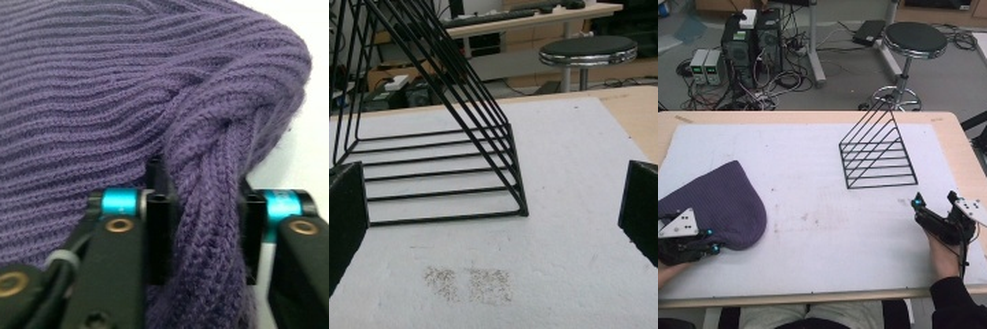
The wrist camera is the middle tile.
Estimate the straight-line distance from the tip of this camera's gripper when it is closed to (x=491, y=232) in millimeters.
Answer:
98

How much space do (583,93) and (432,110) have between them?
9.08 inches

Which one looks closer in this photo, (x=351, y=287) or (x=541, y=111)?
(x=351, y=287)

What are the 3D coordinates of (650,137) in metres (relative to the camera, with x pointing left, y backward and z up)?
(-0.167, -0.338, 0.029)

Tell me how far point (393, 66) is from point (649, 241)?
2856 mm

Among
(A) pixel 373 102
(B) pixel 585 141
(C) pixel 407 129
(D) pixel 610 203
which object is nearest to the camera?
(D) pixel 610 203

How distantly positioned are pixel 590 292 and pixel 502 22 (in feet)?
4.46

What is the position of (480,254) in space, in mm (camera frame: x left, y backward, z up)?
(9, -187, -56)

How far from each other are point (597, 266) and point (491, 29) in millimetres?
1319

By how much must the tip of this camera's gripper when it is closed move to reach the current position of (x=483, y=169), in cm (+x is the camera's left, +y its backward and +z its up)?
(0.7, -15.7, 0.4)

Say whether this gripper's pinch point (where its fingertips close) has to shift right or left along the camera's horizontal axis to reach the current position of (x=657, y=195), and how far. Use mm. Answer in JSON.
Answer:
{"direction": "right", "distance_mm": 49}

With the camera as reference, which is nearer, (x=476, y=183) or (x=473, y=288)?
(x=473, y=288)

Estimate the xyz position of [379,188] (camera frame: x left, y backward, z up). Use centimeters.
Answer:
(10.4, -26.0, -2.2)

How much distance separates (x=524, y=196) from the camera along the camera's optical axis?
22.8cm

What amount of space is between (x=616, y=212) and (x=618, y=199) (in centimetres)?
1.4

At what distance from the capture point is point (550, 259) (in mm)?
180

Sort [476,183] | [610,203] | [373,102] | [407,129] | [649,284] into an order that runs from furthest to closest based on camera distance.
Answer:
[373,102] > [407,129] > [476,183] > [610,203] > [649,284]

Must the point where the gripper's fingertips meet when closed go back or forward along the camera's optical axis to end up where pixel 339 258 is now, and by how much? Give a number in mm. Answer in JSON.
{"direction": "back", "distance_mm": 37}

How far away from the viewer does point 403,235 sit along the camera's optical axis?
206 mm

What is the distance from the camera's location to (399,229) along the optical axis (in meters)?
0.21

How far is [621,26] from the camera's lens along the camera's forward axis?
2268 millimetres

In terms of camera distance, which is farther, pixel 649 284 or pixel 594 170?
pixel 594 170

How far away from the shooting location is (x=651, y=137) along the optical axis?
13.27 inches

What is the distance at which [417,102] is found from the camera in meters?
1.70

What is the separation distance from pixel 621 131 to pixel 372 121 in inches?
12.53

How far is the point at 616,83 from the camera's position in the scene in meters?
2.37

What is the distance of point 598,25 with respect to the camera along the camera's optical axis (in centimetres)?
226.8
